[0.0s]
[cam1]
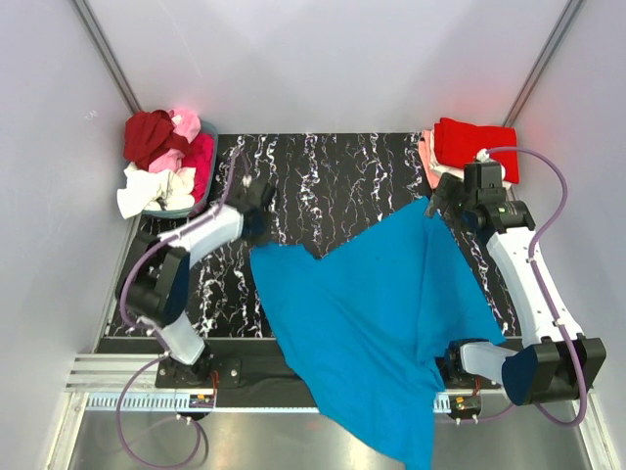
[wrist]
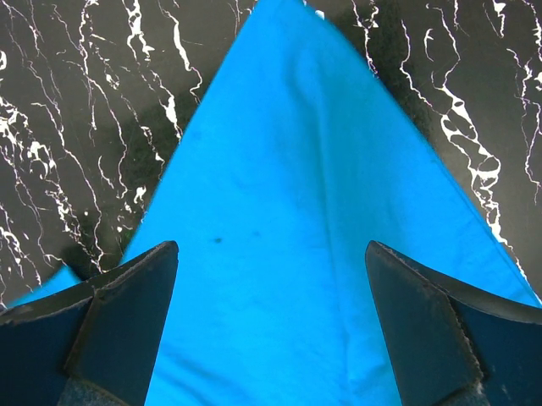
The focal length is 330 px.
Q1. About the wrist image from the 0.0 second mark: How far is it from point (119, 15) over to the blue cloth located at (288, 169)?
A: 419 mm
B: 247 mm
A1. B

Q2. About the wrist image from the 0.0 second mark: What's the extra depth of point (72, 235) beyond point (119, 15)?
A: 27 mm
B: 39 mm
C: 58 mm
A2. C

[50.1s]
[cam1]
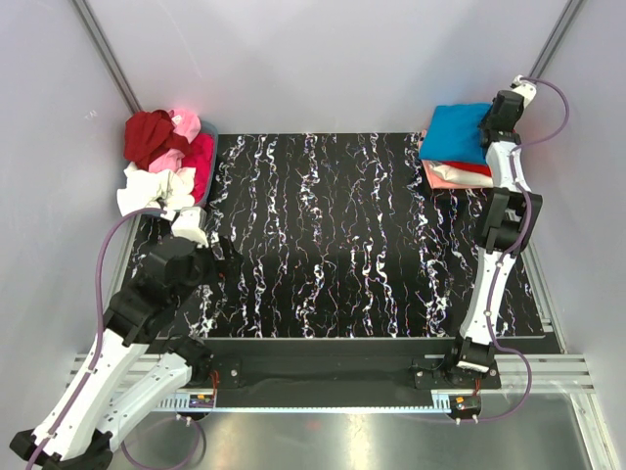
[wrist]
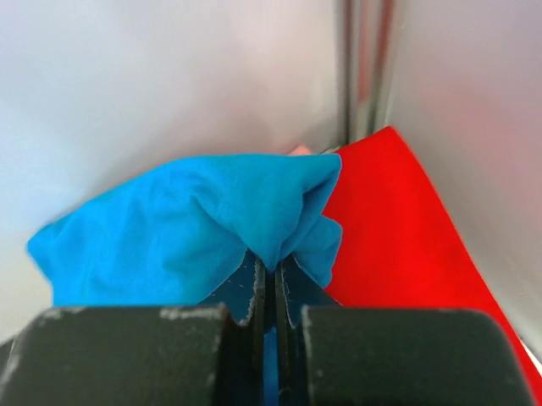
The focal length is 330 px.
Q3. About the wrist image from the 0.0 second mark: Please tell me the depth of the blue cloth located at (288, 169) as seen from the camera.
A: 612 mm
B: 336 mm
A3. B

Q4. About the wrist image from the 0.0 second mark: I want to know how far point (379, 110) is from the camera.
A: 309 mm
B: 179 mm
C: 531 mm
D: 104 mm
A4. A

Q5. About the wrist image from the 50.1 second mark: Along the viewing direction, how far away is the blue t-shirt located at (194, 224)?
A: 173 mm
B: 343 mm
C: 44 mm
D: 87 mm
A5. A

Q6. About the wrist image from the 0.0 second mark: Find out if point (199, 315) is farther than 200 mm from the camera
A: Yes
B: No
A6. A

